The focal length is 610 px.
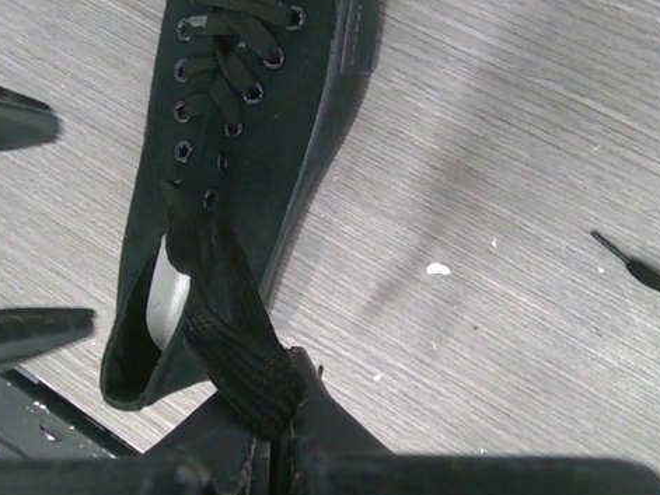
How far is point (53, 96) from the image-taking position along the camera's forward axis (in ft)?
1.060

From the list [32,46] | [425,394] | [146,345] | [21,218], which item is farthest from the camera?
[21,218]

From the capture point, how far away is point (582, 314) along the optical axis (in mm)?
270

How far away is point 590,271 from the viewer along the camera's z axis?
0.266 metres

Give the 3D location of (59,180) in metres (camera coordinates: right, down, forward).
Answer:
(-0.152, -0.038, 0.333)

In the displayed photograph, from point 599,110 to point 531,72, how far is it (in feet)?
0.101

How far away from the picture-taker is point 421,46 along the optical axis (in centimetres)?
26.8

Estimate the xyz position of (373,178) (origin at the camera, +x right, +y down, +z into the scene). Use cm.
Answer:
(1.9, -3.1, 28.4)

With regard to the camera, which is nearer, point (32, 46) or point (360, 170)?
point (360, 170)

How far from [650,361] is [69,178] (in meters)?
0.303

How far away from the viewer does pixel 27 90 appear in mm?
327

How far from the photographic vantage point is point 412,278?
11.33 inches

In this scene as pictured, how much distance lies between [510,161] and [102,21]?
21.2 centimetres

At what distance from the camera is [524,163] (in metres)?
0.265

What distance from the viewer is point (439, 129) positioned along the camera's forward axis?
0.893ft

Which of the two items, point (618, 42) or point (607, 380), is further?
point (607, 380)

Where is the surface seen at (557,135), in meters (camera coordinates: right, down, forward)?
(0.093, -0.046, 0.260)

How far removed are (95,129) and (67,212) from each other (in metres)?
0.051

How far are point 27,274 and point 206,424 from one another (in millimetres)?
312

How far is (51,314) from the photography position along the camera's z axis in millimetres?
144

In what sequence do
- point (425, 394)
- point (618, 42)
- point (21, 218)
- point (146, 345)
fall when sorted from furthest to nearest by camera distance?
1. point (21, 218)
2. point (425, 394)
3. point (146, 345)
4. point (618, 42)

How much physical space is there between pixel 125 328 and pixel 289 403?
0.189m

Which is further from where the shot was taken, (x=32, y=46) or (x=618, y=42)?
(x=32, y=46)
